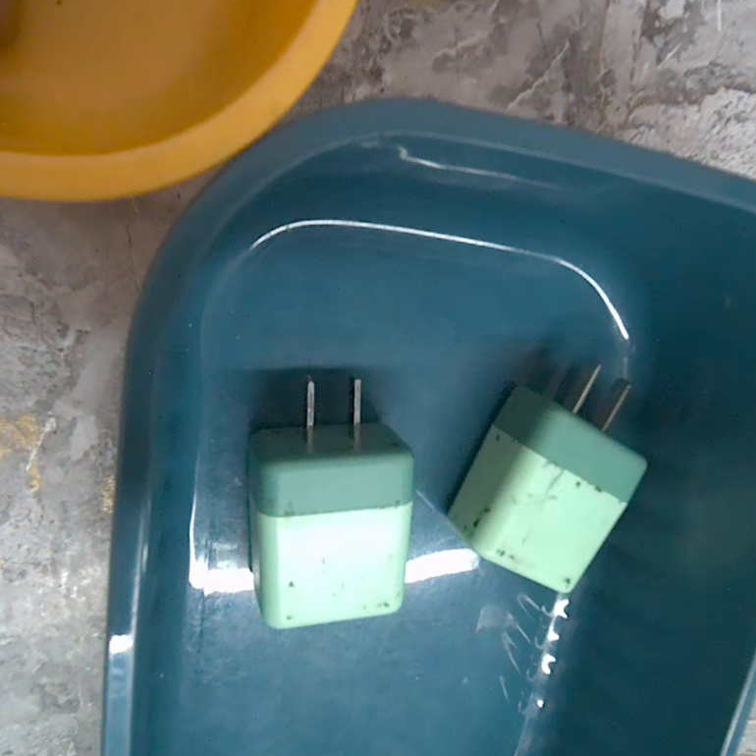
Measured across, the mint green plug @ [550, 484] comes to 4 cm.
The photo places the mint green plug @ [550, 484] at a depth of 18 cm.
